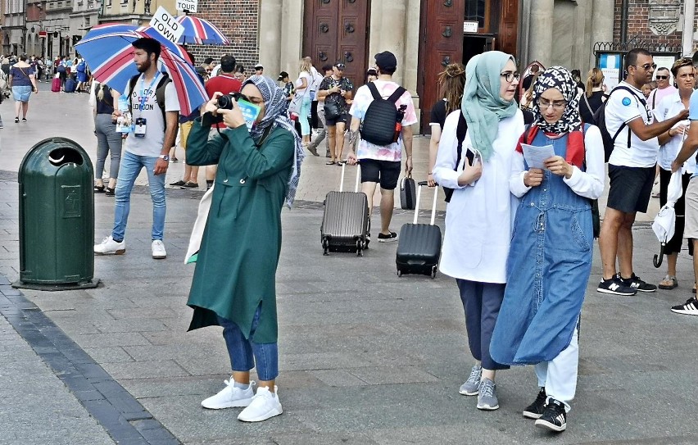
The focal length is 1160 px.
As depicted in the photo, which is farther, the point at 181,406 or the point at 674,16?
the point at 674,16

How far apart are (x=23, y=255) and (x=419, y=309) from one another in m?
2.92

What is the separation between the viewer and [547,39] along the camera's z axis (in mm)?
27609

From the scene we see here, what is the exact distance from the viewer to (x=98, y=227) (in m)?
11.5

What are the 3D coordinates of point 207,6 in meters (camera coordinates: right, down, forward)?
(-3.65, -5.57, 29.97)

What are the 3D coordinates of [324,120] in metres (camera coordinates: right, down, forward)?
(-0.43, -1.81, 20.69)

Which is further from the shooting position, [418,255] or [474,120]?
[418,255]

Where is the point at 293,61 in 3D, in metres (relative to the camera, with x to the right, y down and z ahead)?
(-1.33, -3.88, 27.89)

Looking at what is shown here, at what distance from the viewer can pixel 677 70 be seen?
31.9ft

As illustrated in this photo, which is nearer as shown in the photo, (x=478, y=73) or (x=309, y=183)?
(x=478, y=73)

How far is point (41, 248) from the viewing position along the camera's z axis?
841 centimetres

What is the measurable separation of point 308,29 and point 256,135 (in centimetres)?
2298

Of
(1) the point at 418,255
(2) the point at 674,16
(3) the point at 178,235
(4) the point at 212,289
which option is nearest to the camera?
(4) the point at 212,289

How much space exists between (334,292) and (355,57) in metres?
19.4

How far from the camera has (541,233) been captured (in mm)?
5445

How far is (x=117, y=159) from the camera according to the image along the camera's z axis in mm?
13812

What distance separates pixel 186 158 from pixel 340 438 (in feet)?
4.98

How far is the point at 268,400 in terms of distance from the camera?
5434mm

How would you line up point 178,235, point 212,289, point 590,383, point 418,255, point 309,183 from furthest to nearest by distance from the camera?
point 309,183 > point 178,235 > point 418,255 > point 590,383 > point 212,289

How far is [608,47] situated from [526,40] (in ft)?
6.36

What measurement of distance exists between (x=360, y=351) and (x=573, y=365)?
1.76 meters

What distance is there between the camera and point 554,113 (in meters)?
5.42

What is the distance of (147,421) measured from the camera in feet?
17.5
